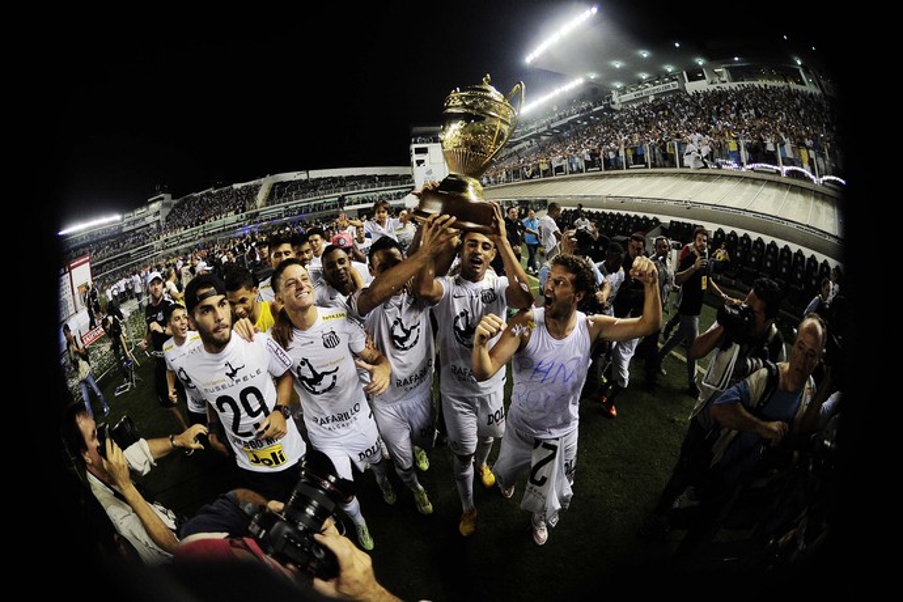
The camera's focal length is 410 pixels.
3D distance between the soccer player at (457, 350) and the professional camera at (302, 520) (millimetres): 1375
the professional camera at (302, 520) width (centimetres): 18
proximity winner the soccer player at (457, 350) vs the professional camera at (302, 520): professional camera
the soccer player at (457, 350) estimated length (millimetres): 1778
